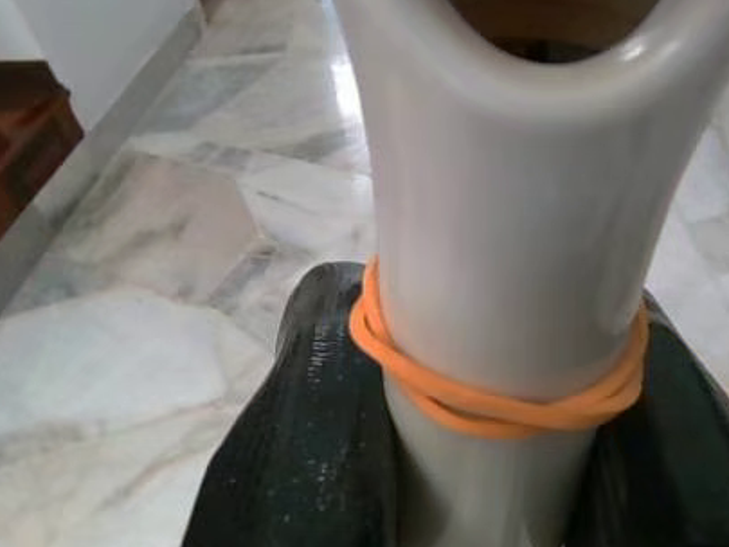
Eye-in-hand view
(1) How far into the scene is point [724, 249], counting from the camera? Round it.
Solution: It's roughly 1.04 m from the lens.
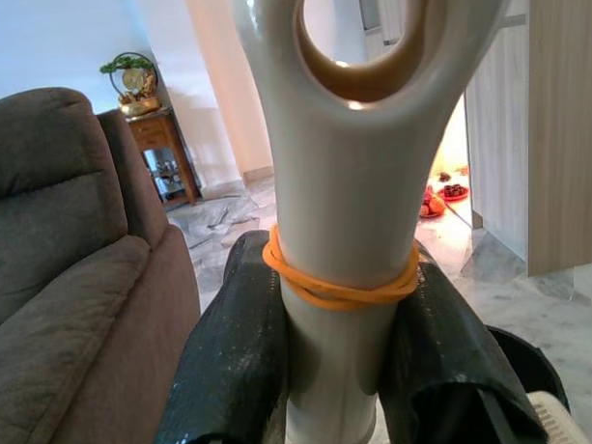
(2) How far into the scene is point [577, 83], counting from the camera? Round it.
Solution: It's roughly 1.03 m from the lens.
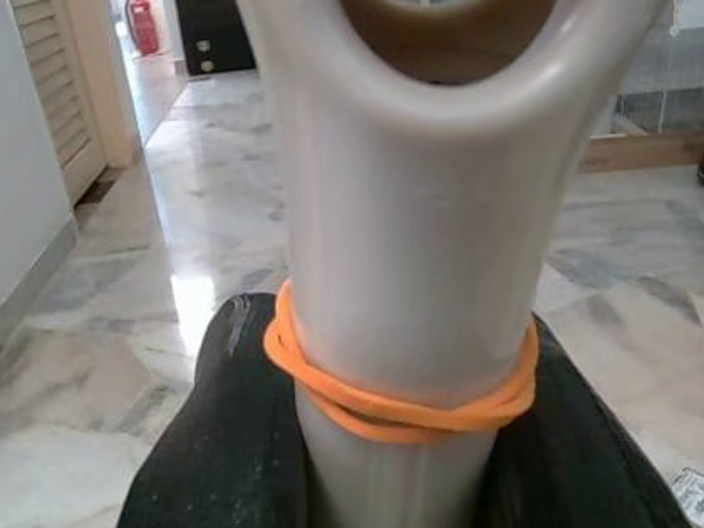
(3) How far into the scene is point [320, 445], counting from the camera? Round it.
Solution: It's roughly 0.06 m from the lens.
